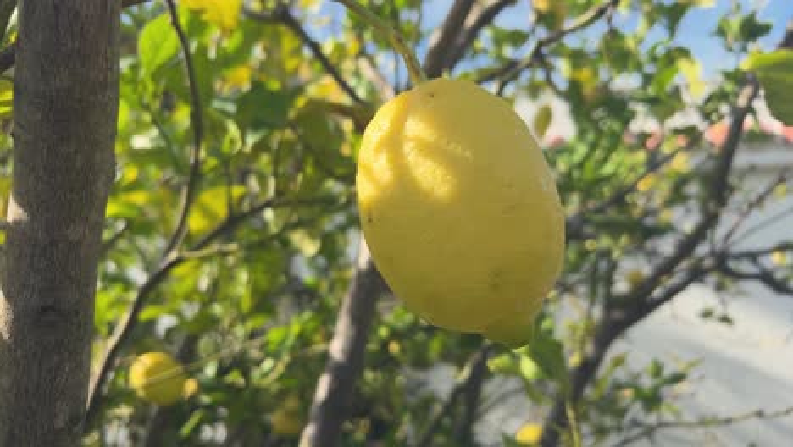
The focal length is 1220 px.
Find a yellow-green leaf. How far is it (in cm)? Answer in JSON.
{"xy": [212, 207], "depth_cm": 124.2}
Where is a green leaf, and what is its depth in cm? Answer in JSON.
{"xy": [156, 44], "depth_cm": 98.5}
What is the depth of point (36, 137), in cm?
67.1
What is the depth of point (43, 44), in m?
0.662
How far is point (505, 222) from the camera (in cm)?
68.8
